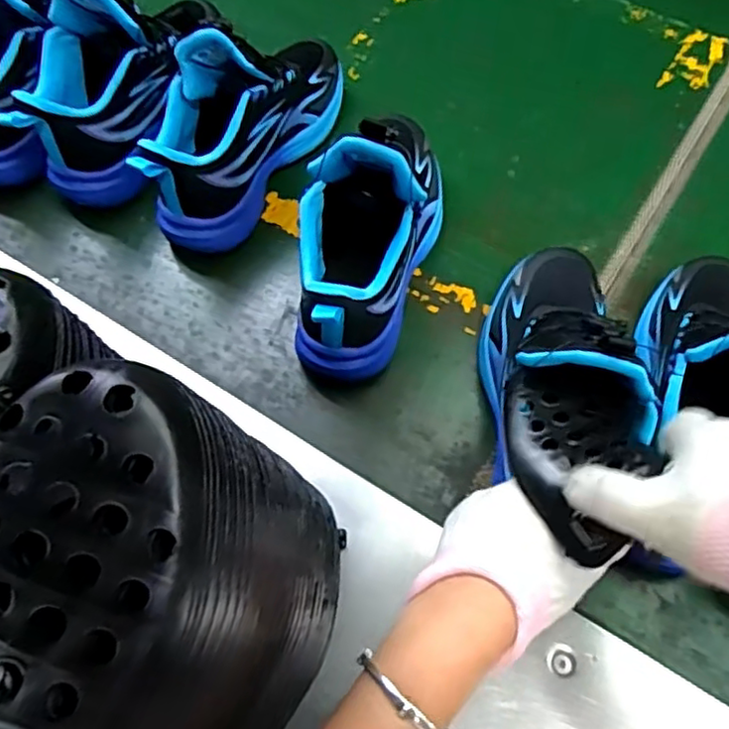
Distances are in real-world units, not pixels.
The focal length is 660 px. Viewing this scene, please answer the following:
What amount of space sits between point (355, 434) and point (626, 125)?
0.422 m

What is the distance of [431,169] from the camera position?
0.570 m

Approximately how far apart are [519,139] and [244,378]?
361 millimetres

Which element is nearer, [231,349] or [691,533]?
[691,533]

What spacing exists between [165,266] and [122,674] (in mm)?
439

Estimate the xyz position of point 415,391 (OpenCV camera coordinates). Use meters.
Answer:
(0.041, 0.022, 0.528)

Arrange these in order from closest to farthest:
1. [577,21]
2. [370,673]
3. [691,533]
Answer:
[691,533] < [370,673] < [577,21]

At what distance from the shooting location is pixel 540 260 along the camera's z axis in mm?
506

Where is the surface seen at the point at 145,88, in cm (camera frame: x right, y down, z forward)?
(-18.8, -23.7, 57.8)

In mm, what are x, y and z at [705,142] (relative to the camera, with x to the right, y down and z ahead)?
(336, -218, 632)

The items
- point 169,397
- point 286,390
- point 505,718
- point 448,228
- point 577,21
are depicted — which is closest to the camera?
point 169,397

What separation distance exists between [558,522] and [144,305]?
390 millimetres

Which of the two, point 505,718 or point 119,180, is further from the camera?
point 119,180

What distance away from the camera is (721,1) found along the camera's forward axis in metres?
0.812

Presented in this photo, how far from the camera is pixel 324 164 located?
1.460ft

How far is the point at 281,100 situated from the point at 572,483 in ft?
1.344

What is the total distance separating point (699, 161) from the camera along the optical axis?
2.037 ft

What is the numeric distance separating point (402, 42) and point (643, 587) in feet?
1.948

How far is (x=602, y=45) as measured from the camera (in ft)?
2.315

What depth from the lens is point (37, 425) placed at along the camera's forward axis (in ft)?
0.688

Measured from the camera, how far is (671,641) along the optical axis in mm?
431

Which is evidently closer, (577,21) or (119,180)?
(119,180)

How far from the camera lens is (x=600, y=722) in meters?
0.399
